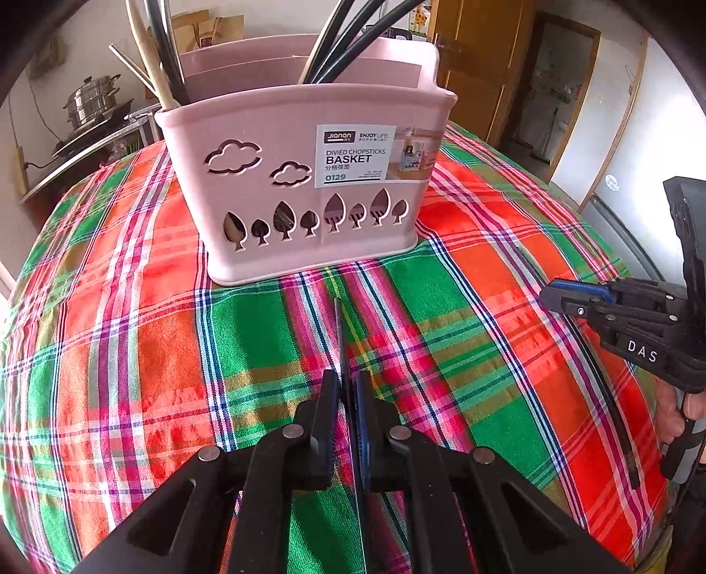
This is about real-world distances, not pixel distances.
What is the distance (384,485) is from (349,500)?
1.82 inches

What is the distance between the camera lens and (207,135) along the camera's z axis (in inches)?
3.30

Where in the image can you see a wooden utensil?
[147,58]

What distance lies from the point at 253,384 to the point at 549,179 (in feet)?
10.169

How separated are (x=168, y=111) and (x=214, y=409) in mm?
135

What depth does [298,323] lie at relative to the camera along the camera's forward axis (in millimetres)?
142

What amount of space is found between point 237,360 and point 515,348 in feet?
0.520

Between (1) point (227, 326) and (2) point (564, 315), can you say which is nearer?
(1) point (227, 326)

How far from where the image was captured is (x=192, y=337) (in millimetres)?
130

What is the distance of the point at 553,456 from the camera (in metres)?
0.105

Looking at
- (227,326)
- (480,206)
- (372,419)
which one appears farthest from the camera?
(480,206)

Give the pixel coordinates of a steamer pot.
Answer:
(92, 100)

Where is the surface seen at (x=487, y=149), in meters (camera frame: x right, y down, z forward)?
(0.227, -0.263, 0.348)

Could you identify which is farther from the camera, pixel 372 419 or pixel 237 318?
pixel 237 318

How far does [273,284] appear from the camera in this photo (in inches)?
6.09

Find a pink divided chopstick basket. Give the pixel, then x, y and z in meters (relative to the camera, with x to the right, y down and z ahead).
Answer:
(305, 186), at (-0.022, -0.061, 0.123)

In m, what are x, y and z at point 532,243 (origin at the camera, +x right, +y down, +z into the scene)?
(0.167, -0.060, 0.201)

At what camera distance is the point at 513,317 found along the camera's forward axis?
0.509ft

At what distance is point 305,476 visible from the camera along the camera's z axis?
0.066 metres

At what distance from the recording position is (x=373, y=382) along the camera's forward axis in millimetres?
128

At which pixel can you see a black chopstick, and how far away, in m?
[339, 326], 0.140 m
